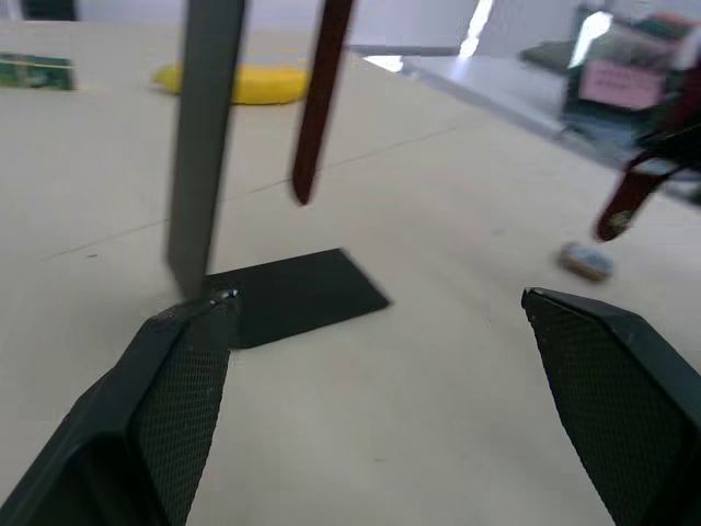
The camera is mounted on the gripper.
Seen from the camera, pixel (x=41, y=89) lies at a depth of 36.1 cm.
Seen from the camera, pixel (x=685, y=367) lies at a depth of 6.3 cm.
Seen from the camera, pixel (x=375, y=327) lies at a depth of 23.8 cm.
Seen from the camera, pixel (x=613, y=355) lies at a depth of 7.0 cm.
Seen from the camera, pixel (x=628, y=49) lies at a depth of 96.5 cm.
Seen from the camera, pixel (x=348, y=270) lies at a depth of 26.8 cm.
